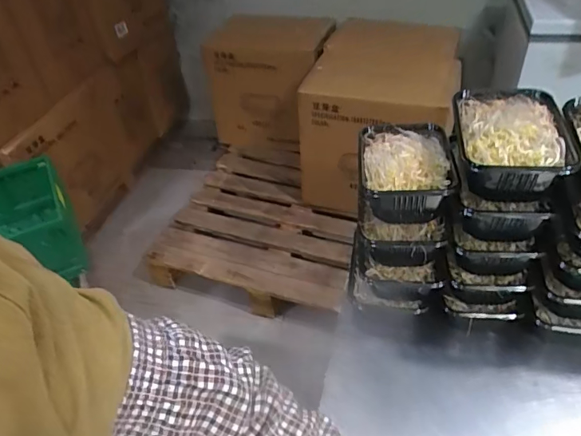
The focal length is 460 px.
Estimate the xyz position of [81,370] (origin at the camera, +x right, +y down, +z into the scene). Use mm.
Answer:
(-107, 78, 234)

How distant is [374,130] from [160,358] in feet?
1.657

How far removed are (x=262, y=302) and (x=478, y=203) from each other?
117.2 centimetres

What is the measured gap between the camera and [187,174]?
2.594 m

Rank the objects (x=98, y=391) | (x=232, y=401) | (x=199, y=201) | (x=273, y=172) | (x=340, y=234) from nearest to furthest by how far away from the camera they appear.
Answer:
(x=98, y=391) → (x=232, y=401) → (x=340, y=234) → (x=199, y=201) → (x=273, y=172)

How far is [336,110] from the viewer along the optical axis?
1.597 metres

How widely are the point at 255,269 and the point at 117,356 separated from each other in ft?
4.705

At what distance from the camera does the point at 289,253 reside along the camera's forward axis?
1.798 metres

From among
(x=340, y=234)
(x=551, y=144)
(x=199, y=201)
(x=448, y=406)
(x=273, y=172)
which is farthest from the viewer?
(x=273, y=172)

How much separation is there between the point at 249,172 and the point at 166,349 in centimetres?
192.1

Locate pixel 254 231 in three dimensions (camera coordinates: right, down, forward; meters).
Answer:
(-0.149, 0.059, 1.927)

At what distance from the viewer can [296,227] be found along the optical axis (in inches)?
74.92

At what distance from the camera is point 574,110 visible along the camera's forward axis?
1.881ft

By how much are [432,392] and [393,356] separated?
7.2 centimetres

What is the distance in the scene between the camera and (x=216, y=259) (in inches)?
69.15

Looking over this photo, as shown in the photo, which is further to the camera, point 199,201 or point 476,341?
point 199,201

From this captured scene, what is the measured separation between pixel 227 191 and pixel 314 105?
27.48 inches

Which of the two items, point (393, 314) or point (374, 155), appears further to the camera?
point (393, 314)

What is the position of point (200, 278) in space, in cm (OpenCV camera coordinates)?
(-33.4, 22.4, 171.0)

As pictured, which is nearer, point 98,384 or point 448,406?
point 98,384

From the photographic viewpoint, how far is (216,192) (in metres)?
2.109

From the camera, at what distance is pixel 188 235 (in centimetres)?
190.0

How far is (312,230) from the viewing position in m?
1.883
